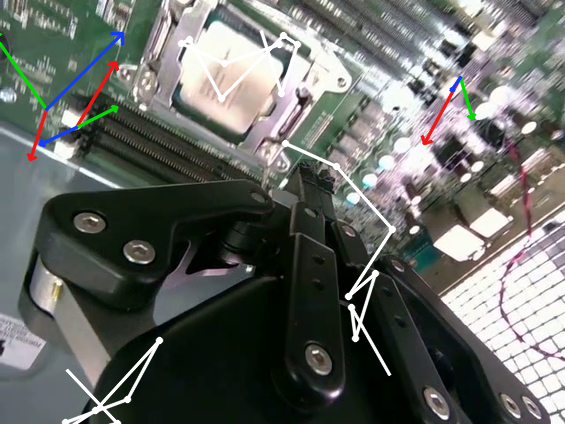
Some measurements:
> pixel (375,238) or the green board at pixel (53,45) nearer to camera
Between the green board at pixel (53,45) and pixel (375,238), the nearer to the camera turns out to be the green board at pixel (53,45).
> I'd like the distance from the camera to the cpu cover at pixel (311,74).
Looking through the camera, the cpu cover at pixel (311,74) is about 16.9 centimetres away.
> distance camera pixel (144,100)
Pixel (144,100) appears at a camera distance of 18.1 centimetres.
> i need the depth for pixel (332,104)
Pixel (332,104) appears at a camera distance of 18.1 centimetres.
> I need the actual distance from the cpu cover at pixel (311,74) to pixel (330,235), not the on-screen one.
Straight-line distance, the cpu cover at pixel (311,74) to pixel (330,235): 8.8 centimetres.
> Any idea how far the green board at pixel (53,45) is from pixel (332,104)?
Straight-line distance, the green board at pixel (53,45) to pixel (332,104): 14.2 centimetres.
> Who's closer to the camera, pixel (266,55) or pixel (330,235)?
The nearer to the camera, of pixel (266,55) and pixel (330,235), is pixel (330,235).
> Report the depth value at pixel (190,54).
Pixel (190,54) sits 16.4 centimetres from the camera.
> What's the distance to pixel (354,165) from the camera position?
Looking through the camera, pixel (354,165) is about 20.0 centimetres away.
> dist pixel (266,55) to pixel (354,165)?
The Euclidean distance from pixel (266,55) to pixel (354,165) measures 7.7 centimetres.
